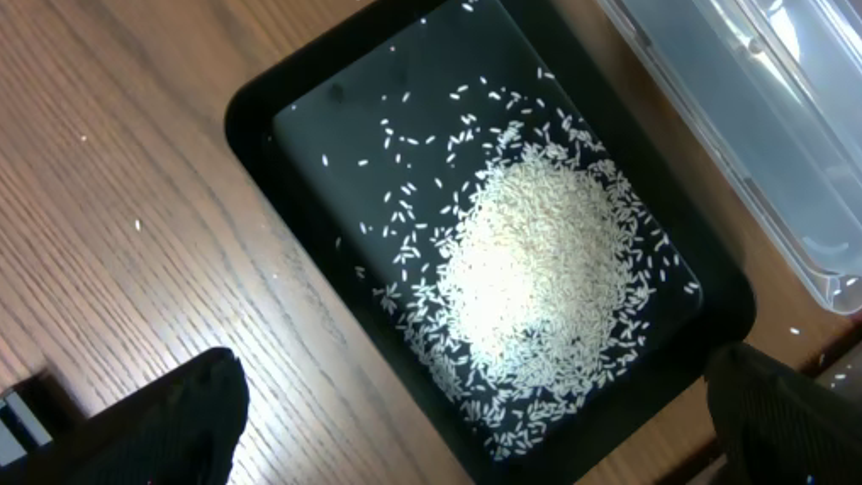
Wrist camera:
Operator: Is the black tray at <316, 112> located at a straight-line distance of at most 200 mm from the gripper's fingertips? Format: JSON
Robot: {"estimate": false}
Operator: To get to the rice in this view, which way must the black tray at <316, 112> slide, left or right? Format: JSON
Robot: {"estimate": "right"}
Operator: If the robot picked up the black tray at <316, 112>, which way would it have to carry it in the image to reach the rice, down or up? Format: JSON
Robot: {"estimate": "down"}
